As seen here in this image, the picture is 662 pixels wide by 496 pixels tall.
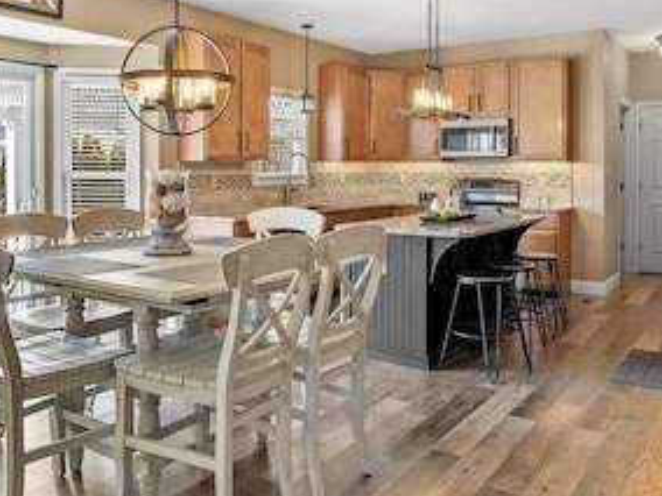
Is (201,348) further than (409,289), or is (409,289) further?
(409,289)

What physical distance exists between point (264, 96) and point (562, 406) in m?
3.43

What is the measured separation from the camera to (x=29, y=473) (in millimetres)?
2910

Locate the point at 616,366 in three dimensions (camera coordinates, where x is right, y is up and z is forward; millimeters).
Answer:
(1706, -695, 4643)

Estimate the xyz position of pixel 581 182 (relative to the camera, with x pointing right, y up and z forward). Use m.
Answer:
(2.33, 0.65, 6.98)

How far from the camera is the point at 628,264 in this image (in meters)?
8.58

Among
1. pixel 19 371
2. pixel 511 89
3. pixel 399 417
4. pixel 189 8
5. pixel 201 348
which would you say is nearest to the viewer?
pixel 19 371

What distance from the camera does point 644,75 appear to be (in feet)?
27.0

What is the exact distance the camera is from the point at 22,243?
5245mm

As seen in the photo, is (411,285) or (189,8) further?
(189,8)

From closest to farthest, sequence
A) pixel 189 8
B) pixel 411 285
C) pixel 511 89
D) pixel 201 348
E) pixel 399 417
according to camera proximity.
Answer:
pixel 201 348
pixel 399 417
pixel 411 285
pixel 189 8
pixel 511 89

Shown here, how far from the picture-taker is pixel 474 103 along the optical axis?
7154mm

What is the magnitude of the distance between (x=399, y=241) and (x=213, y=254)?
164 cm

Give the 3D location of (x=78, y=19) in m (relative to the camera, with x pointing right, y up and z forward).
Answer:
(-1.65, 1.49, 4.33)

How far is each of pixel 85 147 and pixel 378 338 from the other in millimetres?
2530

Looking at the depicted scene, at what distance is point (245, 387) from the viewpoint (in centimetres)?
240

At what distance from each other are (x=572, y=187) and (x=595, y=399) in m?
3.45

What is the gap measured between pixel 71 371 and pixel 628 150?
746cm

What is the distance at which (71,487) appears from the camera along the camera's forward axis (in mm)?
2804

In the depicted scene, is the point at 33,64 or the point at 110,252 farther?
the point at 33,64

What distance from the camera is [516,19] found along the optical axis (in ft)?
20.1

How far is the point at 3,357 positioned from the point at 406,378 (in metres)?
2.57

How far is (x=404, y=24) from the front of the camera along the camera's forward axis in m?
6.24
